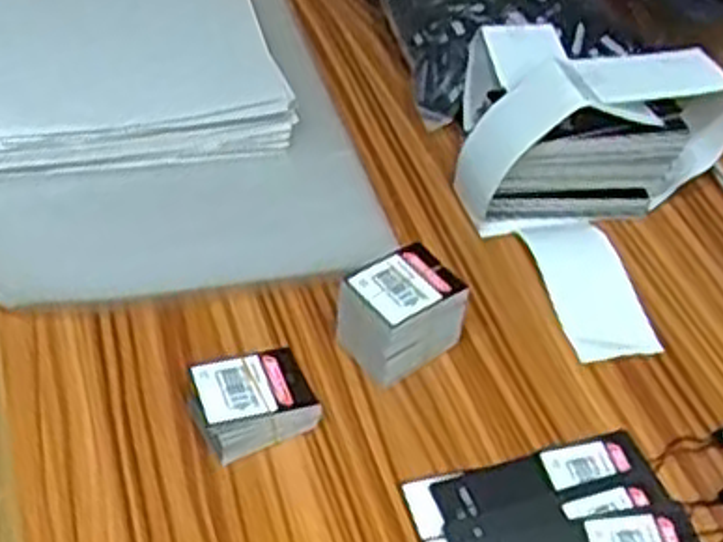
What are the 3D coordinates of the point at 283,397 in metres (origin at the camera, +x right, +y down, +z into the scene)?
(-0.037, 0.059, 0.503)

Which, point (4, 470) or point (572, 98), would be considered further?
point (572, 98)

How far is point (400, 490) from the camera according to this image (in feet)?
1.643

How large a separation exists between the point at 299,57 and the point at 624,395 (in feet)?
1.021

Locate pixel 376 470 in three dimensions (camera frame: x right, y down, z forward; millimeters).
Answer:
(7, 93, 508)

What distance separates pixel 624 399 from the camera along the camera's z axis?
0.561m

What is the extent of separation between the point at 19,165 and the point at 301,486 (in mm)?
262

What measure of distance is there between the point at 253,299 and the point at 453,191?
15.8 cm

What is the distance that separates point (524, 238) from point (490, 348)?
92mm

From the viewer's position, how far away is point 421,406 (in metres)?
0.541

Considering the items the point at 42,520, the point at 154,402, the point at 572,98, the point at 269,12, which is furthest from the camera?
the point at 269,12

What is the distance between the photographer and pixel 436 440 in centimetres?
52.5

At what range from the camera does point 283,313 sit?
0.567 m

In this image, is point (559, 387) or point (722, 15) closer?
point (559, 387)

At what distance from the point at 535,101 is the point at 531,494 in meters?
0.218

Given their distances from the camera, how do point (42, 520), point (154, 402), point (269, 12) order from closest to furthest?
point (42, 520), point (154, 402), point (269, 12)

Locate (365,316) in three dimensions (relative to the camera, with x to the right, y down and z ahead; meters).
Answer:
(0.002, 0.022, 0.522)

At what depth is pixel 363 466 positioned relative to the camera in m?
0.508

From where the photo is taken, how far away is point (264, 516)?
0.481 metres

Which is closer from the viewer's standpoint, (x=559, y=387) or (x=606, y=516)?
(x=606, y=516)

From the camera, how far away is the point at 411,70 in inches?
28.08

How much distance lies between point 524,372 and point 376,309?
9.8 cm

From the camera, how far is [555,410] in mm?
550
